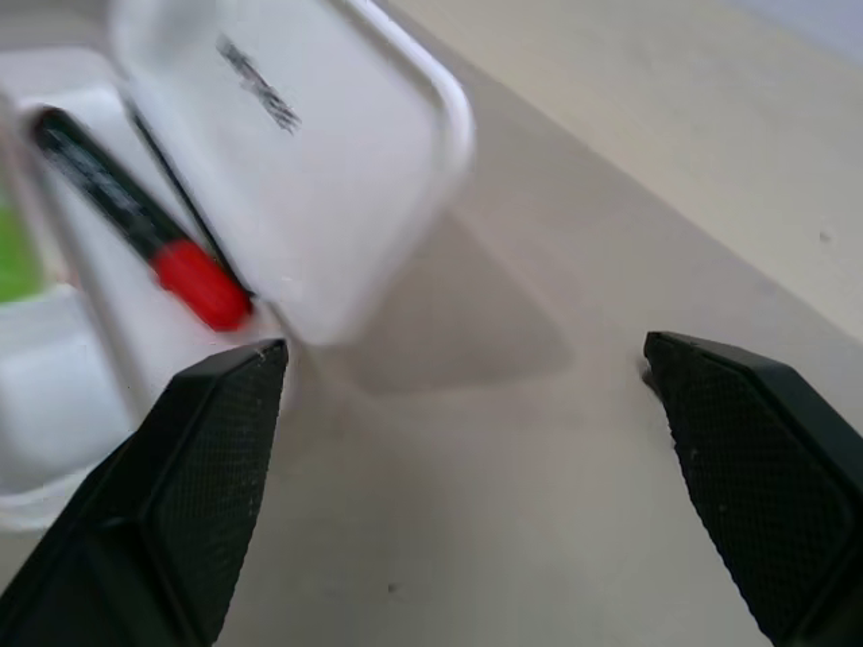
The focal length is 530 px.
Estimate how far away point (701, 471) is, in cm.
8.4
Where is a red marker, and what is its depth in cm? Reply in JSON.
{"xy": [184, 268], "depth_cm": 17.8}
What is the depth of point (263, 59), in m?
0.180
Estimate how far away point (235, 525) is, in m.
0.074
